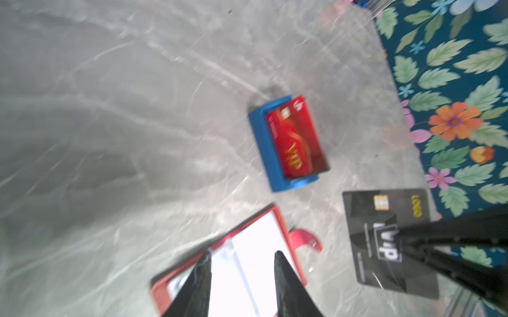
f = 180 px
How wide must the gripper open to fit around the red VIP card near <302, 157>?

~5.1cm

What's the overall length of the red VIP card near <302, 157>?

~8.6cm

Which one is deeper in the image, the blue card rack or the dark VIP card near <380, 211>?

the blue card rack

